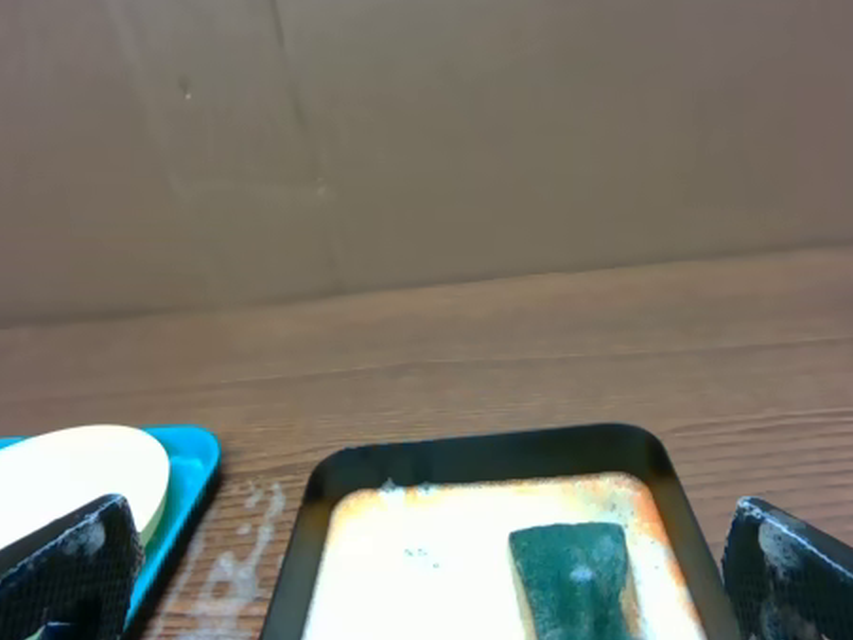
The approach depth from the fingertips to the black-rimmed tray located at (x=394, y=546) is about 16.5 cm.
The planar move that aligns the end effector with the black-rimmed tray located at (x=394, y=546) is 1.8 cm left and 17.5 cm down.
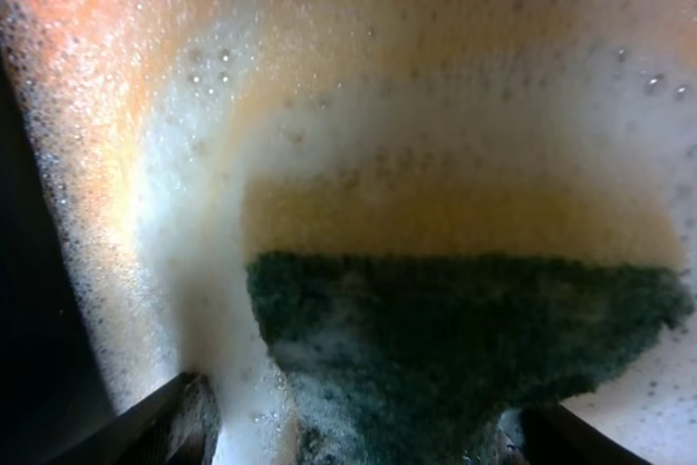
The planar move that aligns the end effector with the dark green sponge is 1.9 cm right and 2.4 cm up.
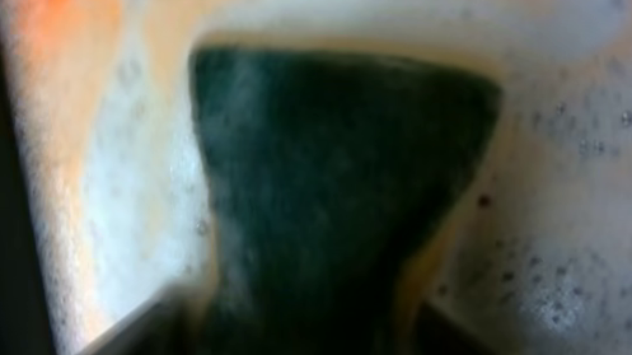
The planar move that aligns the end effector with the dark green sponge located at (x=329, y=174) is 0.8 cm right and 3.4 cm up.
